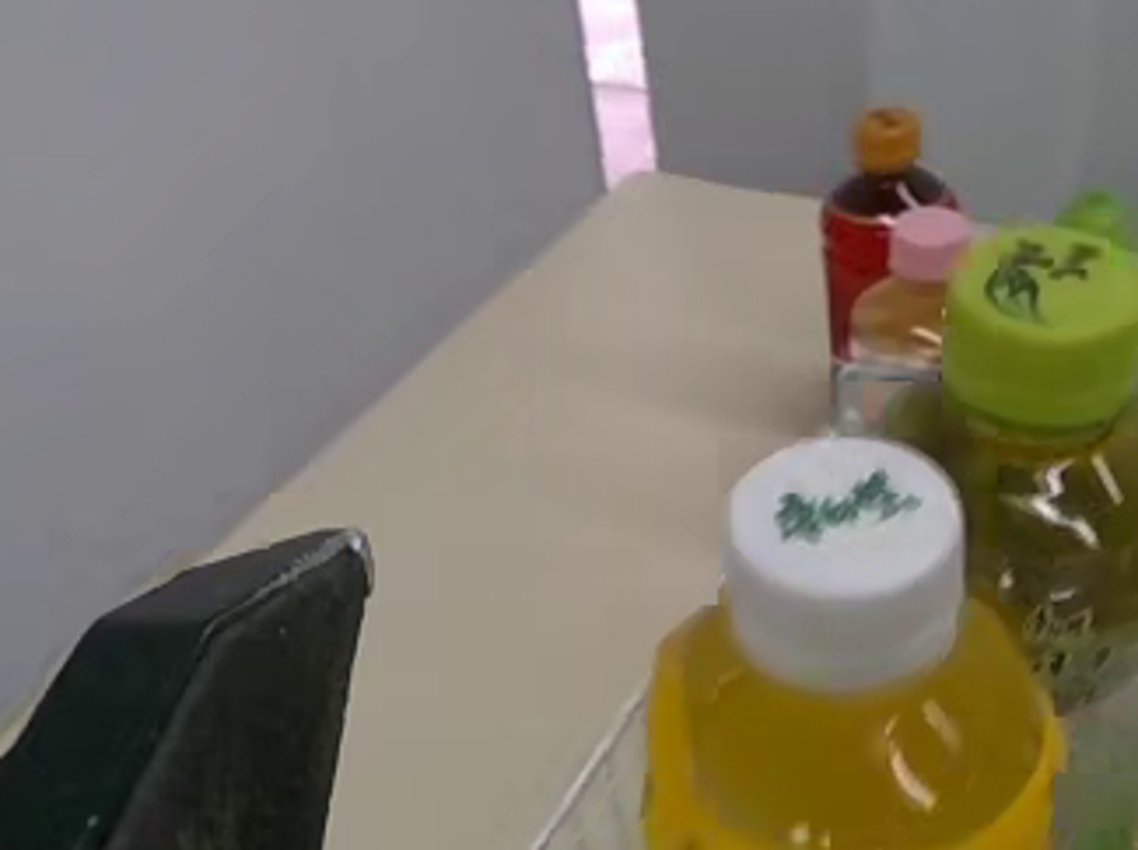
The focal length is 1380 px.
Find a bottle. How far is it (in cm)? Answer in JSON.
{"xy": [852, 736], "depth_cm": 17.9}
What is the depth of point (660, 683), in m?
0.206
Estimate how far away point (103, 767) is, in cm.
6.5
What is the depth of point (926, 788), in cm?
17.9
